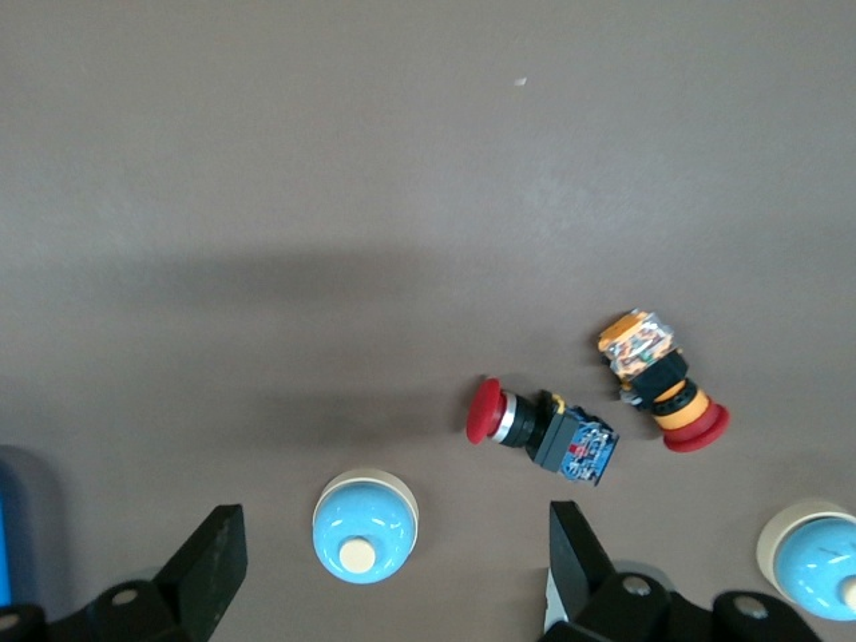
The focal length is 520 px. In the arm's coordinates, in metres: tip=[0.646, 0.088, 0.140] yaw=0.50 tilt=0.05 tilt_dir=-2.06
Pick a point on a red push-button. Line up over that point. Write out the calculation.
Red push-button: pixel (542, 428)
Where the gripper would land: (420, 388)
Gap right in the image ≈ 0.068 m
Gap up in the image ≈ -0.017 m
Image right, in the arm's axes = (cos(yaw), sin(yaw)) = (cos(0.50), sin(0.50)) = (0.878, 0.479)
Image up, in the arm's axes = (-sin(yaw), cos(yaw)) = (-0.479, 0.878)
Move = gap right · image right + gap up · image up = 0.068 · (0.878, 0.479) + (-0.017) · (-0.479, 0.878) = (0.068, 0.018) m
Target = tip + move = (0.646, 0.088) + (0.068, 0.018) = (0.714, 0.106) m
Distance to move = √(0.068² + 0.018²) = 0.070 m
Lined up before moving (within 0.02 m)? 0.070 ≥ 0.02, so no
